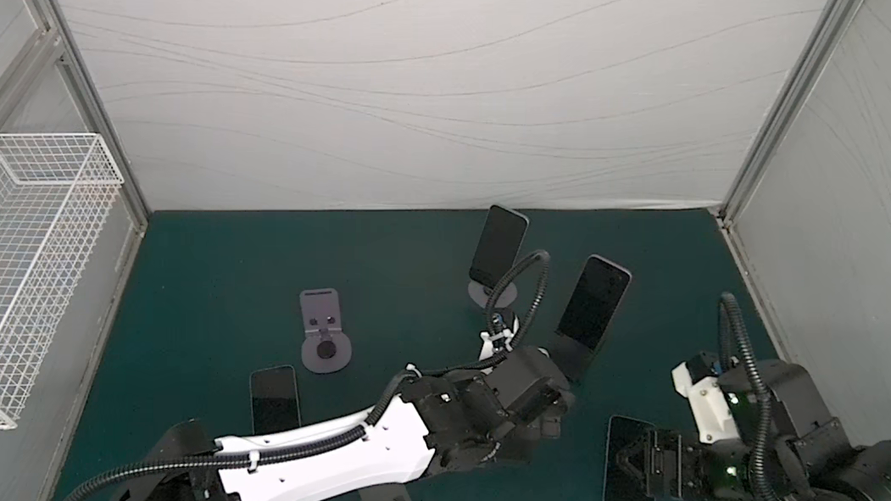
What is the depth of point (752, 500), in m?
0.552
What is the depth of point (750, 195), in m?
1.216
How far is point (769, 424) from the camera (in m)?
0.510
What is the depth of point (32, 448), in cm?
91.2
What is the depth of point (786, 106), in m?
1.066
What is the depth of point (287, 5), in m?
0.941
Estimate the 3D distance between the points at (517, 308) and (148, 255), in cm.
71.4
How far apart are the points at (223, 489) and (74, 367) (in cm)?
74.6
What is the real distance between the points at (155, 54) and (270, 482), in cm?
80.3
